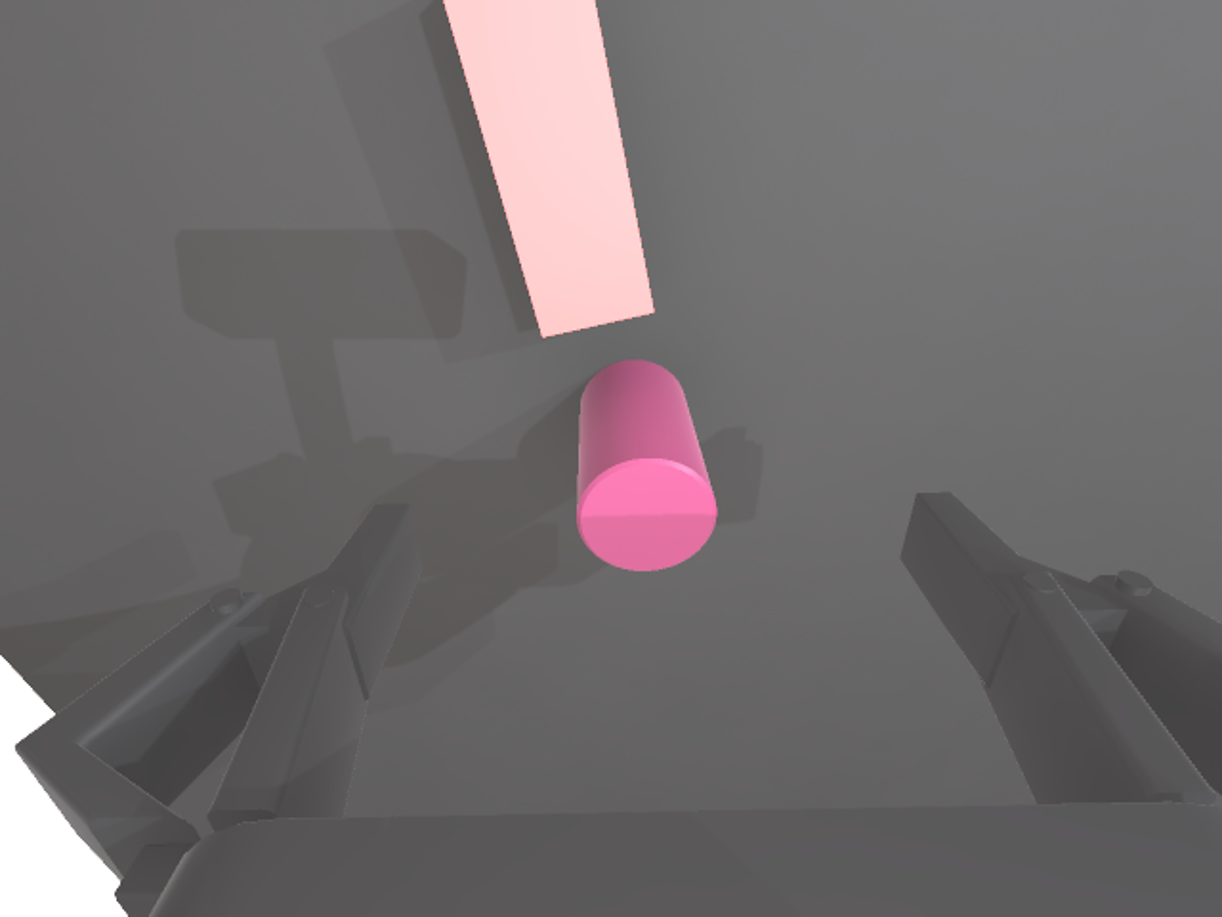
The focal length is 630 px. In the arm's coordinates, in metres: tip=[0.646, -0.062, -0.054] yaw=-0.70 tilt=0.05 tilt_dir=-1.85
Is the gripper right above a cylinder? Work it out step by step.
Cylinder: pixel (640, 470)
Where the gripper would land: (656, 497)
Offset right in the image ≈ -0.004 m
Offset up in the image ≈ 0.007 m
Image right, in the arm's axes = (cos(yaw), sin(yaw)) = (cos(-0.70), sin(-0.70)) = (0.765, -0.644)
Image up, in the arm's axes = (-sin(yaw), cos(yaw)) = (0.644, 0.765)
Move = offset right × image right + offset up × image up = -0.004 × (0.765, -0.644) + 0.007 × (0.644, 0.765) = (0.001, 0.008) m
Target = tip + move = (0.646, -0.062) + (0.001, 0.008) = (0.647, -0.054) m
Length of the move = √(0.001² + 0.008²) = 0.008 m
Lined up (within 0.02 m)? 0.008 < 0.02, so yes
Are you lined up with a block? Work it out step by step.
Block: pixel (556, 155)
Where the gripper would land: (656, 497)
Offset right in the image ≈ -0.020 m
Offset up in the image ≈ 0.069 m
Image right, in the arm's axes = (cos(yaw), sin(yaw)) = (cos(-0.70), sin(-0.70)) = (0.765, -0.644)
Image up, in the arm's axes = (-sin(yaw), cos(yaw)) = (0.644, 0.765)
Move = offset right × image right + offset up × image up = -0.020 × (0.765, -0.644) + 0.069 × (0.644, 0.765) = (0.029, 0.066) m
Target = tip + move = (0.646, -0.062) + (0.029, 0.066) = (0.675, 0.004) m
Length of the move = √(0.029² + 0.066²) = 0.072 m
Lined up (within 0.02 m)? 0.072 ≥ 0.02, so no
